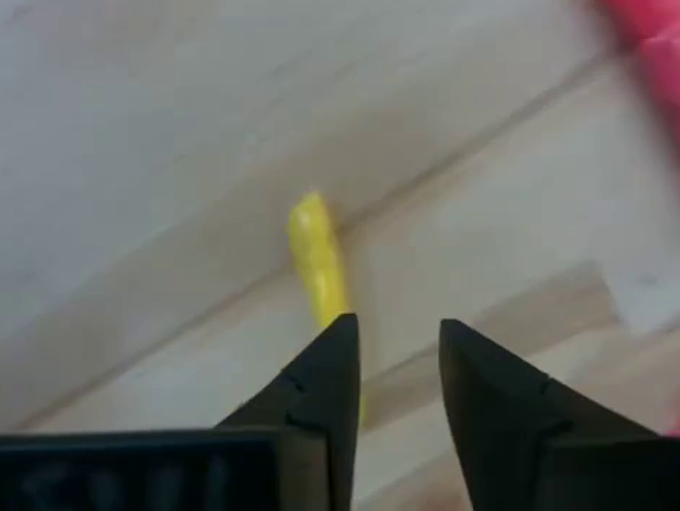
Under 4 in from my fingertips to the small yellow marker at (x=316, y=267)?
yep

